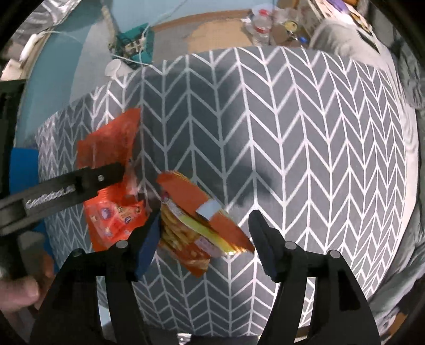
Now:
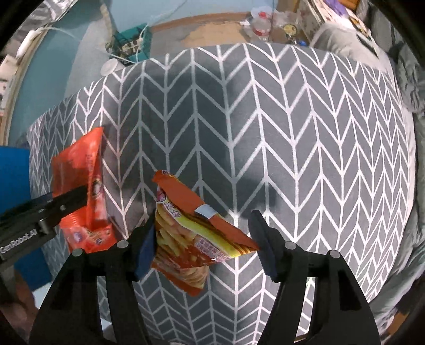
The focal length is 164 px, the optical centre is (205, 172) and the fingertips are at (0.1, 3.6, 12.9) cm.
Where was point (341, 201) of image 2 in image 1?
[330, 196]
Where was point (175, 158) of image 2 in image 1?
[173, 158]
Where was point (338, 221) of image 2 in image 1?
[327, 216]
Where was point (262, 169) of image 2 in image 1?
[250, 166]
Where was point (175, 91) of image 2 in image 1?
[172, 96]
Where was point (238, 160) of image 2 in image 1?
[228, 157]
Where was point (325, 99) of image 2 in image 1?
[313, 98]
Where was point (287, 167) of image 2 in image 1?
[274, 163]
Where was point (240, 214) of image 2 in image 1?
[231, 206]
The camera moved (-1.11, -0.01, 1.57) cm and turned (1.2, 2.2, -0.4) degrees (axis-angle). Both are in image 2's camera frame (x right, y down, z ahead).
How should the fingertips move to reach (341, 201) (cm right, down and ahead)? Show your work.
Match in image 1: (330, 196)
Lens distortion: too large to triangulate
Depth by eye ≈ 11.3 cm
Right of the camera ≈ 12.8 cm
Down from the camera ≈ 2.7 cm
From the fingertips = (right, down, depth) − fingertips = (12.8, 2.7, 11.3) − (0.1, 3.6, 12.9) = (12.7, -0.9, -1.6) cm
Between the fingers? no
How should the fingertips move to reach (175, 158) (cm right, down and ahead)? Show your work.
Match in image 1: (173, 158)
Lens distortion: small
Corrected for the turn = (173, 158) rotated by (-1.2, -2.2, 0.4) degrees = (167, 161)
Disparity in x = 167 − 175 = -8 px, too small to triangulate
Depth by eye ≈ 13.2 cm
Right of the camera = (x − centre x) × depth ÷ focal length = (175 − 205) × 13.2 ÷ 164 = -2.4 cm
Down from the camera = (y − centre y) × depth ÷ focal length = (158 − 172) × 13.2 ÷ 164 = -1.1 cm
From the fingertips = (right, down, depth) − fingertips = (-2.4, -1.1, 13.2) − (0.1, 3.6, 12.9) = (-2.5, -4.7, 0.3) cm
Between the fingers? no
